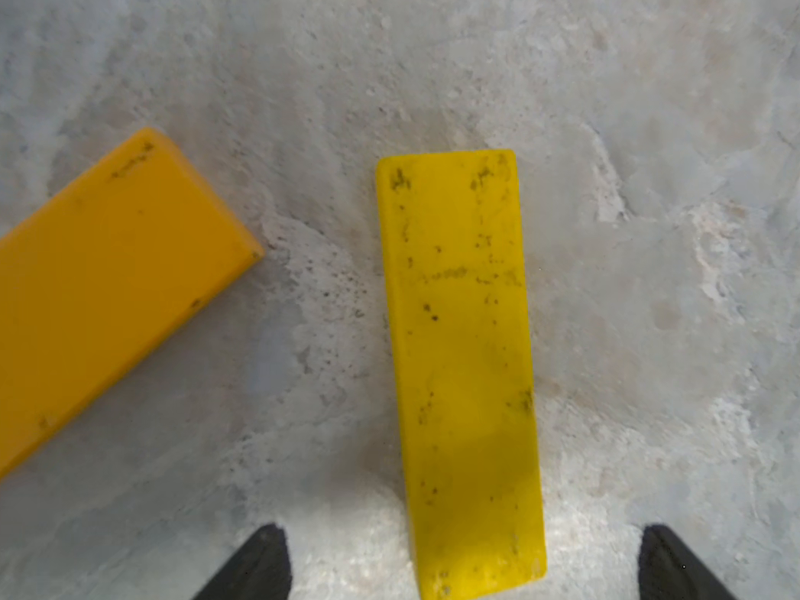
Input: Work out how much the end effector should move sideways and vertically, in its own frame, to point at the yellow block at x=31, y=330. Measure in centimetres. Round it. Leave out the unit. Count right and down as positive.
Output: -8, -4
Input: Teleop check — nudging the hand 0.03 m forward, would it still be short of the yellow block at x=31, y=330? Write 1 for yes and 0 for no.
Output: 0
